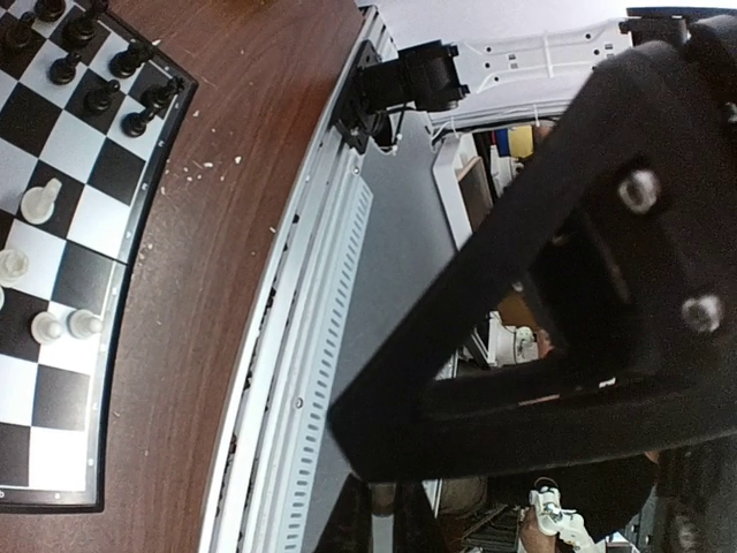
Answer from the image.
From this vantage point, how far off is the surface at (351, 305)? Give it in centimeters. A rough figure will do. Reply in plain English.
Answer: In camera coordinates, the surface at (351, 305) has a depth of 44 cm.
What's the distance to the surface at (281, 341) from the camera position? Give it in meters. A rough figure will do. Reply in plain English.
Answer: The camera is separated from the surface at (281, 341) by 0.33 m.
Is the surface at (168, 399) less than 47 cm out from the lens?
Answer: yes
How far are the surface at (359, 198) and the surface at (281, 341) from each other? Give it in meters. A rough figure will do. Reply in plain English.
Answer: The actual distance between the surface at (359, 198) and the surface at (281, 341) is close to 0.21 m.
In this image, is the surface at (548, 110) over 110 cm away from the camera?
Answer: no
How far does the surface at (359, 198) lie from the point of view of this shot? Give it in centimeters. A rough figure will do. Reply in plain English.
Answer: Seen from the camera, the surface at (359, 198) lies at a depth of 46 cm.
